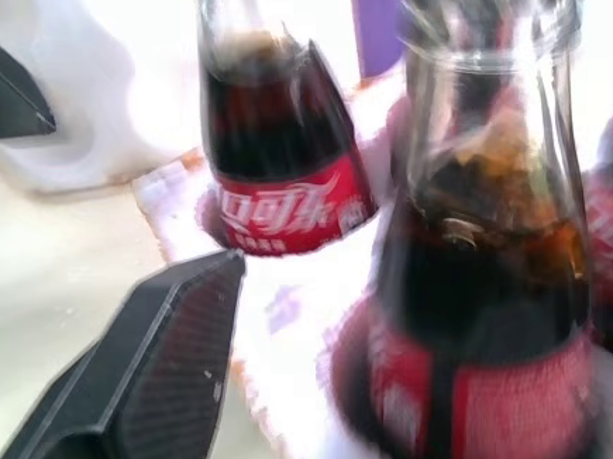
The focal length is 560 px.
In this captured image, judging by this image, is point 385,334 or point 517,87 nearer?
point 517,87

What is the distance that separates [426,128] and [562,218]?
3.5 cm

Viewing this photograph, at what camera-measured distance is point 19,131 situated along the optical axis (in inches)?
6.60

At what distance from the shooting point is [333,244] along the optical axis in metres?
0.185

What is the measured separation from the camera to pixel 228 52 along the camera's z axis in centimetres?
17.2

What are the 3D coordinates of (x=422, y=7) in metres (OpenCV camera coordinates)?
(0.021, -0.040, 0.098)

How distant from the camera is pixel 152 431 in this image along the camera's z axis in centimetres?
6.5

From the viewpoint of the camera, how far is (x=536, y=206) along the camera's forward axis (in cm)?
10.8

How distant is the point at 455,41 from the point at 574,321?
6.6 cm

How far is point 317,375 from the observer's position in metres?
0.137

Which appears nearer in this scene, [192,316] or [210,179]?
[192,316]

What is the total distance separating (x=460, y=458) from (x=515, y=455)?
12 millimetres

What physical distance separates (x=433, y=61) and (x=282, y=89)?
84mm

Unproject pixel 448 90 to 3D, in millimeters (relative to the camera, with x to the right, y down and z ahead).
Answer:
(27, -26, 101)

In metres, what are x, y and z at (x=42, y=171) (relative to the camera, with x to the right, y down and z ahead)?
(-0.179, -0.040, 0.395)

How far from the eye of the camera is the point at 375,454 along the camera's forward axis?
0.390 ft

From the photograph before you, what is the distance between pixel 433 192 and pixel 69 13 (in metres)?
0.299

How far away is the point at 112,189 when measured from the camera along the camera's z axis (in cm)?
42.2

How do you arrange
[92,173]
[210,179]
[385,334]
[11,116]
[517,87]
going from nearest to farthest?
[517,87], [385,334], [11,116], [210,179], [92,173]

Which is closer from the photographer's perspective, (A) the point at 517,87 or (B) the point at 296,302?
(A) the point at 517,87

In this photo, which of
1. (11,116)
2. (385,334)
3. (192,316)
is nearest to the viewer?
(192,316)

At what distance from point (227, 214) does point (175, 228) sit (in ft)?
0.078

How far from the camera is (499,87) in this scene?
99 mm
